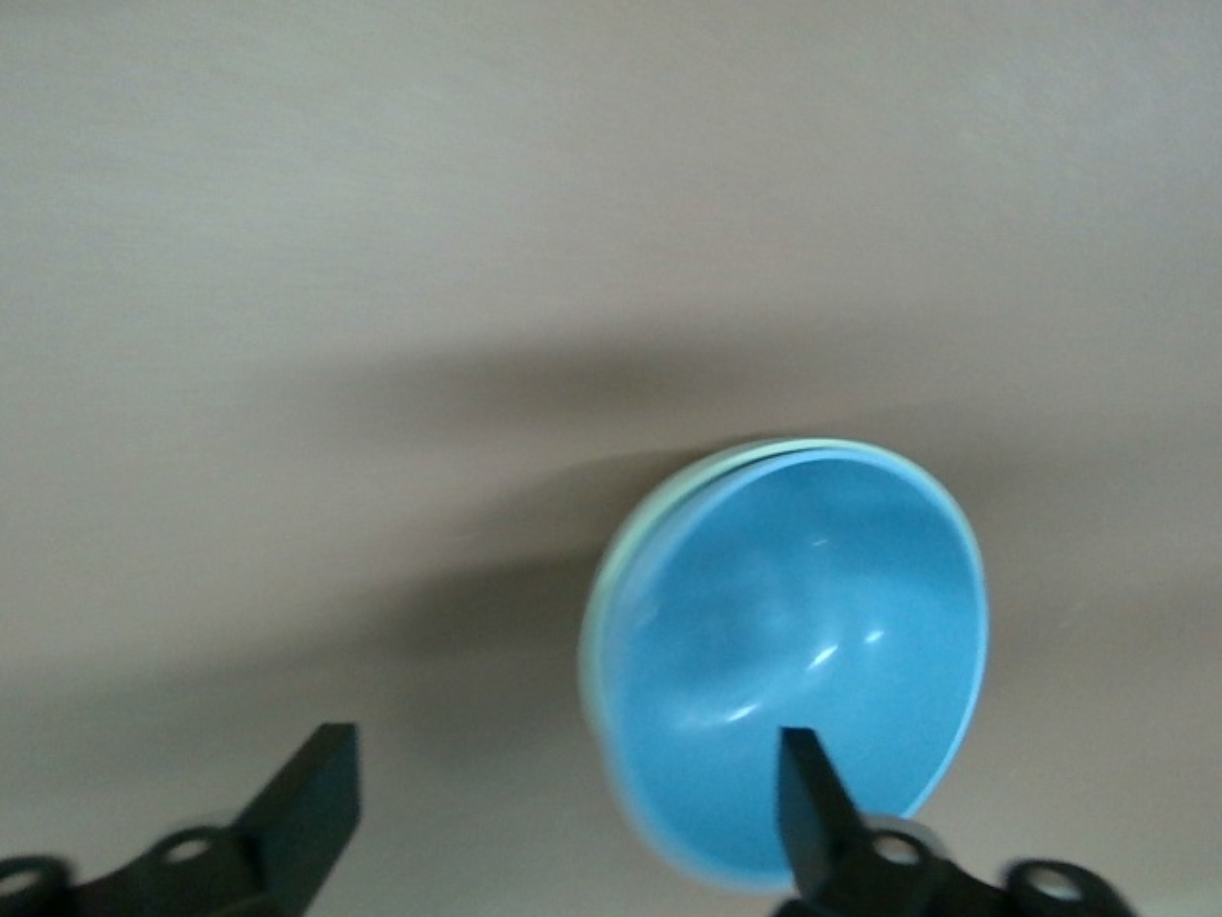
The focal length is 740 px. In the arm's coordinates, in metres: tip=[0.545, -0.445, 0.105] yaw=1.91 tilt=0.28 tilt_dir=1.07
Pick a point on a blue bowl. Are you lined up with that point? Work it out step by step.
Blue bowl: pixel (795, 583)
Where the gripper would land: (530, 554)
Offset right in the image ≈ 0.096 m
Offset up in the image ≈ -0.016 m
Image right, in the arm's axes = (cos(yaw), sin(yaw)) = (cos(1.91), sin(1.91)) = (-0.333, 0.943)
Image up, in the arm's axes = (-sin(yaw), cos(yaw)) = (-0.943, -0.333)
Move = offset right * image right + offset up * image up = 0.096 * (-0.333, 0.943) + (-0.016) * (-0.943, -0.333) = (-0.017, 0.096) m
New position = tip + move = (0.545, -0.445) + (-0.017, 0.096) = (0.528, -0.349) m
Length of the move = sqrt((-0.017)^2 + 0.096^2) = 0.097 m
Lined up (within 0.02 m)? 0.097 >= 0.02, so no
